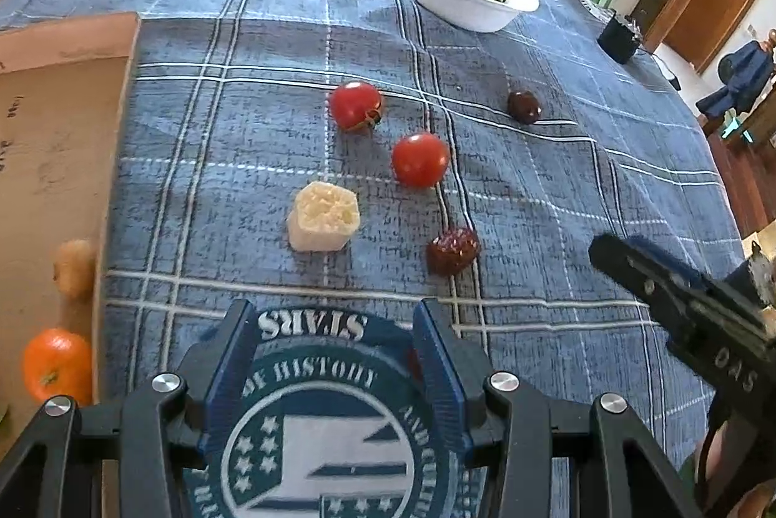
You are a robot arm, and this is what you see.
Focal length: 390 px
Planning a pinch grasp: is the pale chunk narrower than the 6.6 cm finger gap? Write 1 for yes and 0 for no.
1

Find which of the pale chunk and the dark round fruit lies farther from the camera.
the dark round fruit

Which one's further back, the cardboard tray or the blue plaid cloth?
the blue plaid cloth

